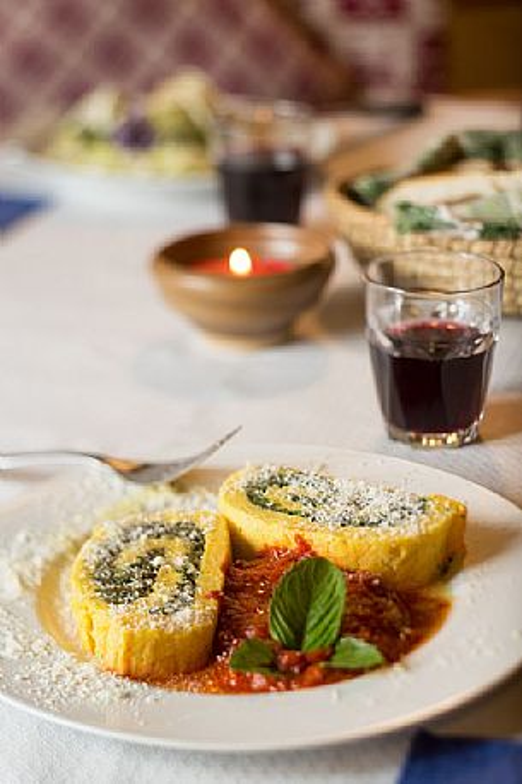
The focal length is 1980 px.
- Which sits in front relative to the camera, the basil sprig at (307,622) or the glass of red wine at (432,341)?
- That would be the basil sprig.
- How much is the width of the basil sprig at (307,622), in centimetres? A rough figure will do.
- It measures about 5 centimetres.
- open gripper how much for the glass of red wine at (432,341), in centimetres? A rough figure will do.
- Approximately 6 centimetres.
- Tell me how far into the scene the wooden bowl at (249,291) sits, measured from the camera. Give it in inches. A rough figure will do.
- 41 inches.
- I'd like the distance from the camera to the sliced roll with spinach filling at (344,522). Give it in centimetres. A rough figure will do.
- 78 centimetres or so.
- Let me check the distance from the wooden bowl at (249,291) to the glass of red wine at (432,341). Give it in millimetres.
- ~147 millimetres
